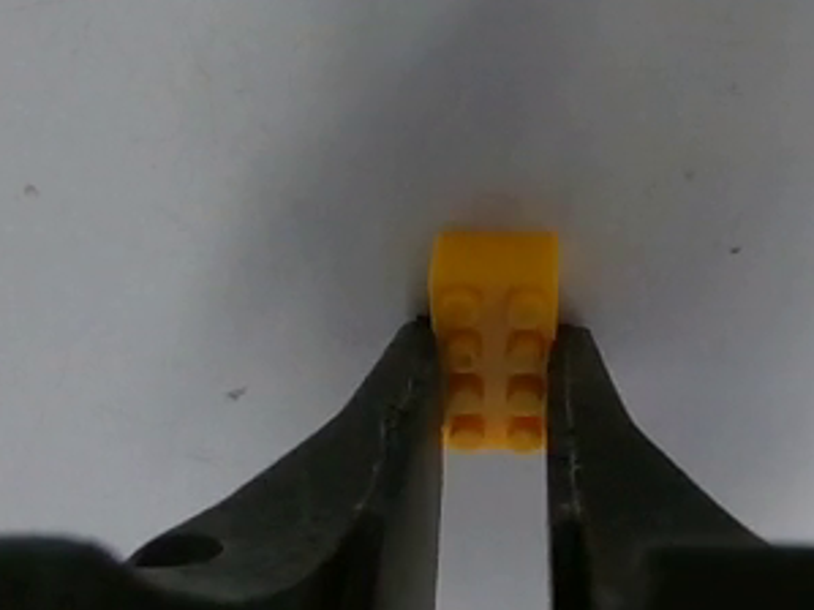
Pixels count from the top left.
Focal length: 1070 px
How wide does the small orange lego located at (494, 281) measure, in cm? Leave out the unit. 1.5
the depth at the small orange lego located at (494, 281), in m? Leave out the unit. 0.135
